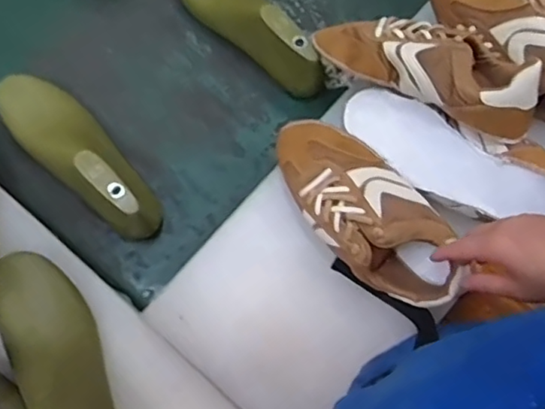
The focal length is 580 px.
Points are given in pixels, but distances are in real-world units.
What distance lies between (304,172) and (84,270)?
255 millimetres

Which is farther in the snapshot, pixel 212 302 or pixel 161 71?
pixel 161 71

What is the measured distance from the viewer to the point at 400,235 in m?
0.566

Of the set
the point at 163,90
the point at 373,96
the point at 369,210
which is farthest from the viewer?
the point at 163,90

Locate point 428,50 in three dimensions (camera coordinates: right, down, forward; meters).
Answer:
(0.158, -0.156, 0.591)

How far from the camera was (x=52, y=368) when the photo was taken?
519mm

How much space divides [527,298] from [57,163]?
507 millimetres

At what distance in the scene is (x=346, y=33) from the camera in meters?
0.639

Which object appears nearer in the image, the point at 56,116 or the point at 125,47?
the point at 56,116

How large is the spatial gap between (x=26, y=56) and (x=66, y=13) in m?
0.079

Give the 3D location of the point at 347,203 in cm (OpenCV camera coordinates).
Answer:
(7.6, -0.1, 58.6)

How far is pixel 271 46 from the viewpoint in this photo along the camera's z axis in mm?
676

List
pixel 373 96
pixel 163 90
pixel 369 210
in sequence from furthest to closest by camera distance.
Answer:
pixel 163 90 → pixel 373 96 → pixel 369 210

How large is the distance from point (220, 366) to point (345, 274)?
6.28 inches

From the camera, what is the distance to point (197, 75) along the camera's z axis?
2.390 ft

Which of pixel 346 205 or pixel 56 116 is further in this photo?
pixel 56 116

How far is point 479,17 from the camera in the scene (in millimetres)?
638

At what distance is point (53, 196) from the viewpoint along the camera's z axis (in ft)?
2.252

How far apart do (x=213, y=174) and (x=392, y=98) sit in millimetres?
229

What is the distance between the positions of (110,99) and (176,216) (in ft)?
0.569

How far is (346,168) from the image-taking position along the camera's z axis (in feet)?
1.959

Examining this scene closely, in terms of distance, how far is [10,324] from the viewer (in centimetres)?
55.7

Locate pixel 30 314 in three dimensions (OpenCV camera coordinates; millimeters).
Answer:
(-229, 104, 550)
